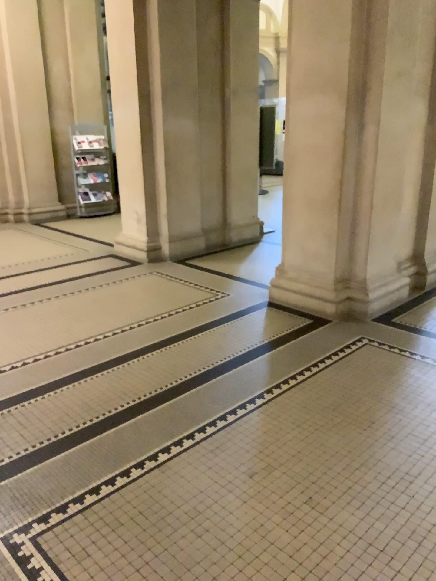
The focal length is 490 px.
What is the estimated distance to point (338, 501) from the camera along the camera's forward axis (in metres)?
2.06

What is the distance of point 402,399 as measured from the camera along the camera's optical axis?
2801 millimetres

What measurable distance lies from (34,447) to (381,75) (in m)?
3.39

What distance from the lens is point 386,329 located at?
382cm

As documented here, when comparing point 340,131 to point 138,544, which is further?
point 340,131

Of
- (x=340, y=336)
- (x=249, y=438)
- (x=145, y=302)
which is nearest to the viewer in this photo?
(x=249, y=438)

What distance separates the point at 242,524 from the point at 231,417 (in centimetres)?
76

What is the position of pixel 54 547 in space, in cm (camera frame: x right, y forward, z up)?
(-62, 185, -100)

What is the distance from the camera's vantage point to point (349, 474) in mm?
2223

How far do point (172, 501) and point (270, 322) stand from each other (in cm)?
212

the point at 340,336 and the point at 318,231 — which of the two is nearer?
the point at 340,336

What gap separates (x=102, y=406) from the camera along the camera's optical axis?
2.79 metres

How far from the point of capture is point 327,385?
2.99 m

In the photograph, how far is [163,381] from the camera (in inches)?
121

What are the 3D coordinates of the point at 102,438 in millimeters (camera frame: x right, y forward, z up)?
(-592, 2510, -793)

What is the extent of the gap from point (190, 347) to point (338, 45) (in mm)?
2462

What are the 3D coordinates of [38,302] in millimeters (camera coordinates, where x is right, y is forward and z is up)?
(-1647, 4496, -164)

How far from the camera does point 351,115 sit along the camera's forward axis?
371cm

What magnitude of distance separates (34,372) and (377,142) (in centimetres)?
301

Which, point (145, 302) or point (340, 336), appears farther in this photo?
point (145, 302)

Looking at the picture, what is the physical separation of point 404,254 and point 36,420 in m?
3.45

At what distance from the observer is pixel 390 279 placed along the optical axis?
172 inches

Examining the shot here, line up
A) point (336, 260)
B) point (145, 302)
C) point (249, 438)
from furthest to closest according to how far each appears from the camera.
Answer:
point (145, 302), point (336, 260), point (249, 438)
